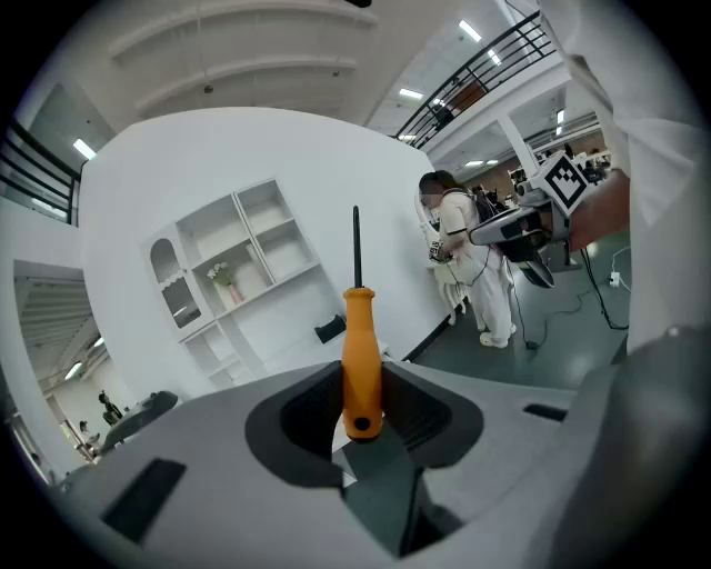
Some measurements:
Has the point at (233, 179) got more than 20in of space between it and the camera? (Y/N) Y
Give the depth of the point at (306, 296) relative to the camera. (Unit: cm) 119.9cm, roughly.
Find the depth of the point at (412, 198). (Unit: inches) The camera is 69.3in from the point at (412, 198).
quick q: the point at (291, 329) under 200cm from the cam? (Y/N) Y
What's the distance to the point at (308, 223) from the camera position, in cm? About 122.5cm.
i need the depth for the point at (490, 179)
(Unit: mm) I'd estimate 4261mm.
